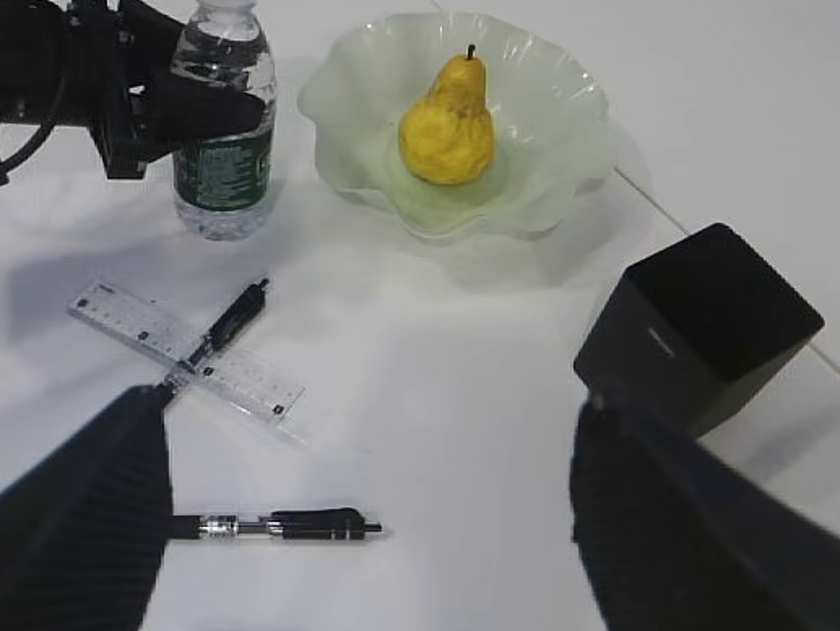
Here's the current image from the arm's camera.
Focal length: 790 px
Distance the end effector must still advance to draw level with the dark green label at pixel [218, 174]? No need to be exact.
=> about 36 cm
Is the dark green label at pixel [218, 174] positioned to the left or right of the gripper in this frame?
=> left
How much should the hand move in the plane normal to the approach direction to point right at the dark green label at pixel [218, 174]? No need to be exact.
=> 8 cm to the left / 9 cm down
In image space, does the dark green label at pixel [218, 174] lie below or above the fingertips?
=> above
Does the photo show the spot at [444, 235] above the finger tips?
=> yes
